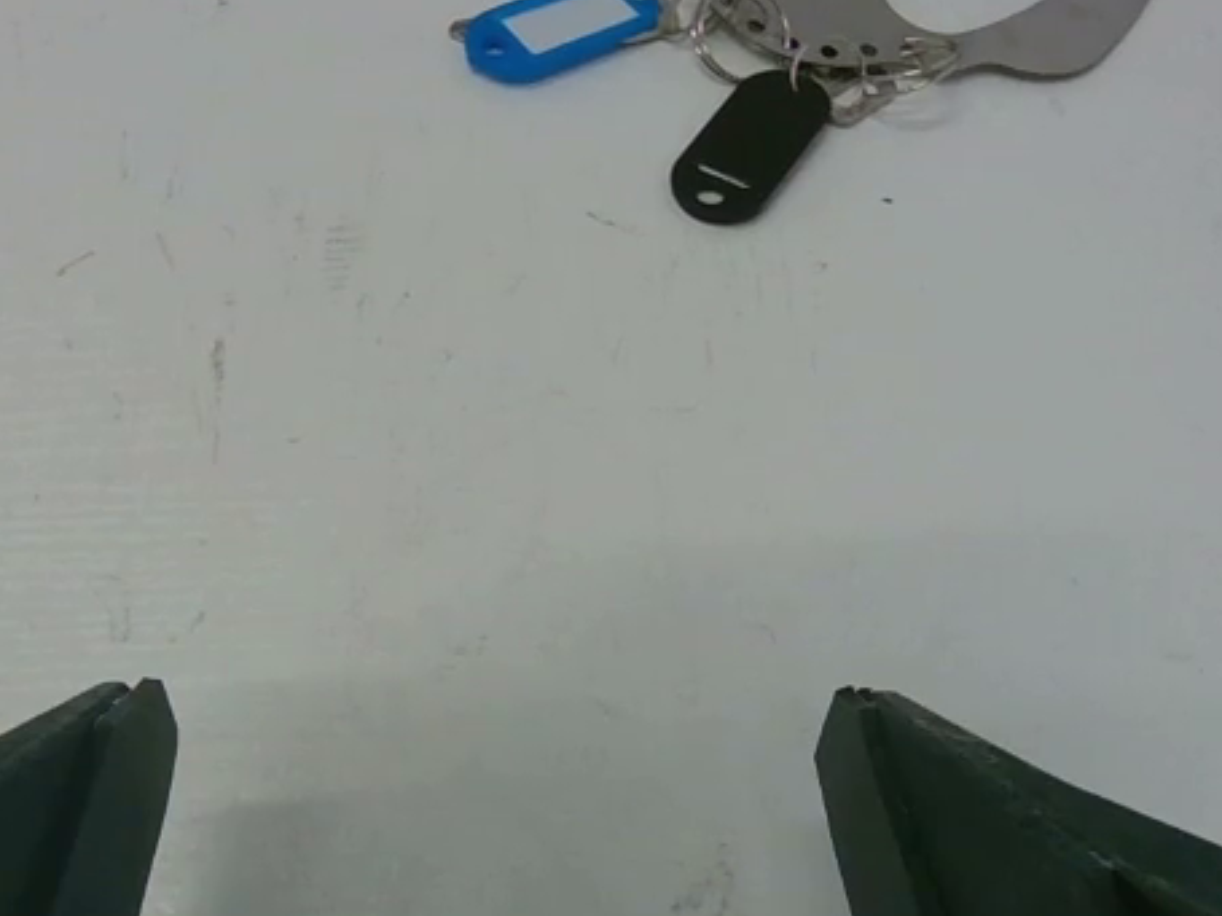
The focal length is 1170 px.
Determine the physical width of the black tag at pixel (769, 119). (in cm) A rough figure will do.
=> 2cm
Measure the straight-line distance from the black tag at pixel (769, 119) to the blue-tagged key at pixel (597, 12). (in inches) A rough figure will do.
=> 2in
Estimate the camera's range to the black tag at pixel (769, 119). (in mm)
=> 259mm
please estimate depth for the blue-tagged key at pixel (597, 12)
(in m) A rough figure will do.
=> 0.27m
